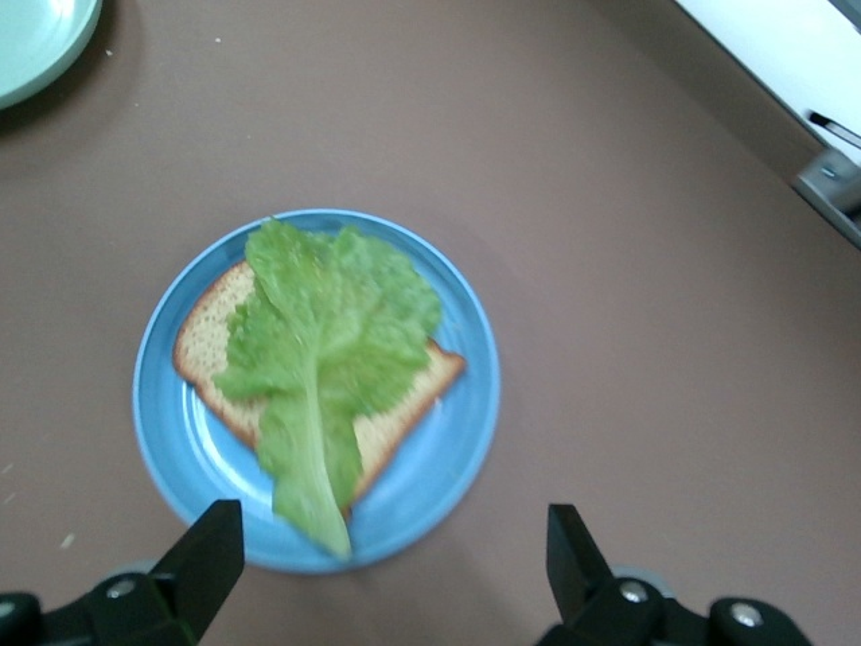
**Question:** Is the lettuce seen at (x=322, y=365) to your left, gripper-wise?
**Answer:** yes

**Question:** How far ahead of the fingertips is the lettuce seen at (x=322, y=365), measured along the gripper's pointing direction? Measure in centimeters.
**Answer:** 10.6 centimeters

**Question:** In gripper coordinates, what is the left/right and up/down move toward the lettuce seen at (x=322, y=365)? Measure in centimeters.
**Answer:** 4.5 centimeters left, then 2.7 centimeters up

